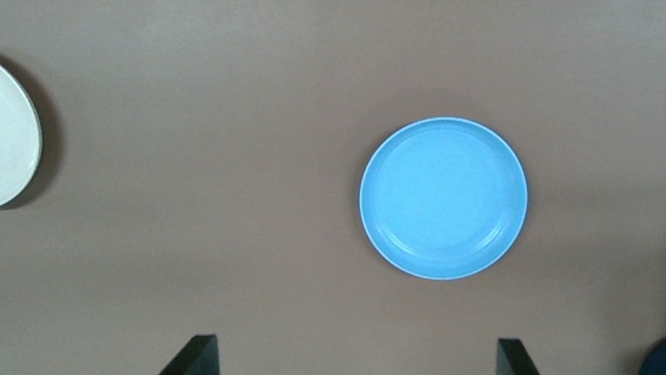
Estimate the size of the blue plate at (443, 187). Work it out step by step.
Real size: about 20.0 cm
Edge pixels: (360, 198), (526, 198)
Size in the image = 526 - 360 = 166 px
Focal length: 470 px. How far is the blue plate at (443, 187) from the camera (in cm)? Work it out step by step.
Depth = focal length * real size / size in the image = 470 * 20.0 / 166 = 56.6 cm
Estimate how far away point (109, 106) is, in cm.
56.7
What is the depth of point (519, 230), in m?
0.57
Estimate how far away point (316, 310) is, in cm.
61.9
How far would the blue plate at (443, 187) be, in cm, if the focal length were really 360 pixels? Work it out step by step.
Depth = focal length * real size / size in the image = 360 * 20.0 / 166 = 43.4 cm
